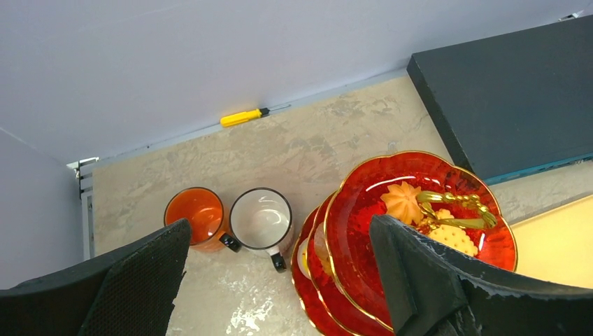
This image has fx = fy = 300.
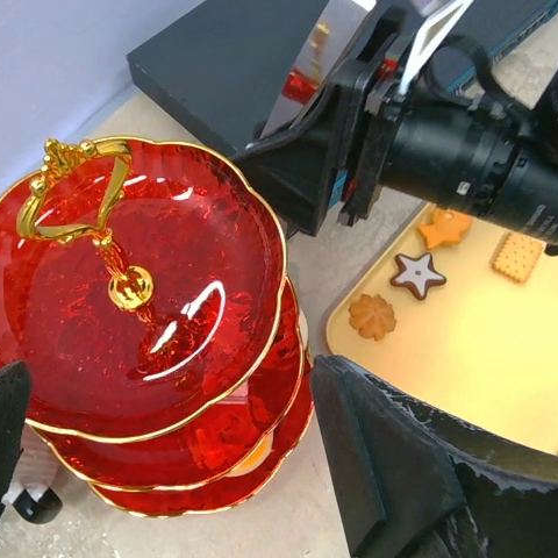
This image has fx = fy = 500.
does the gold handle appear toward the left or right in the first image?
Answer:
right
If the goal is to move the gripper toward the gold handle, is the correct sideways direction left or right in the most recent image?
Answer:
left
